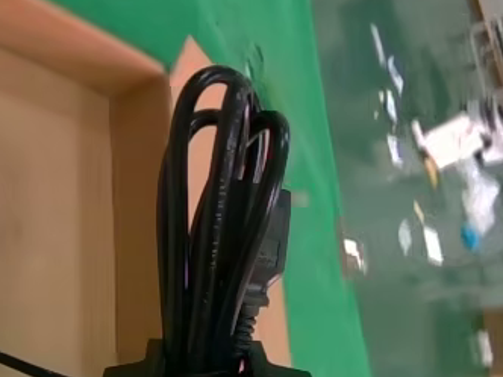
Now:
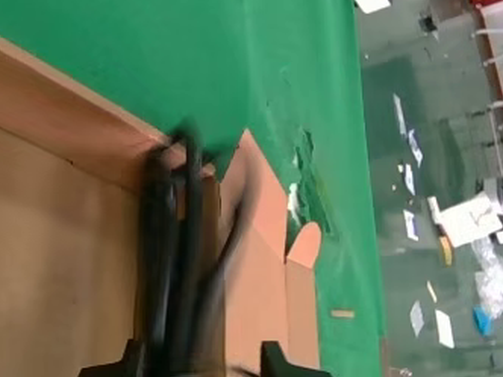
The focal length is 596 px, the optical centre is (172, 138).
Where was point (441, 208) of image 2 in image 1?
[424, 131]
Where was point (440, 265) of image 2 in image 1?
[427, 189]
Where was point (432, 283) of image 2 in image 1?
[419, 203]
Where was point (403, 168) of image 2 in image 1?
[385, 96]
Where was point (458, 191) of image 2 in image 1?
[442, 116]
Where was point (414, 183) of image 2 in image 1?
[396, 109]
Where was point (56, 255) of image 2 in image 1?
[48, 138]
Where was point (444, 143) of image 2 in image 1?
[427, 69]
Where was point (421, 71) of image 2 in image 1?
[399, 0]
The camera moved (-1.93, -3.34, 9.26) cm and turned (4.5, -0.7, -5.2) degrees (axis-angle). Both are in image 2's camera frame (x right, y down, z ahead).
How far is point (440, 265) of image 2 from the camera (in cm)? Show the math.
Match in image 1: (427, 189)
Lens distortion: small
Corrected for the turn = (427, 189) rotated by (-4.5, 0.7, 5.2) degrees = (431, 261)
Disparity in x = 431 − 440 = -9 px, too small to triangulate
Depth by eye ≈ 350.8 cm
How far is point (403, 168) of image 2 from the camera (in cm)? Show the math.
Match in image 1: (385, 96)
Lens distortion: small
Corrected for the turn = (385, 96) rotated by (-4.5, 0.7, 5.2) degrees = (394, 163)
Disparity in x = 394 − 403 = -9 px, too small to triangulate
Depth by eye ≈ 339.3 cm
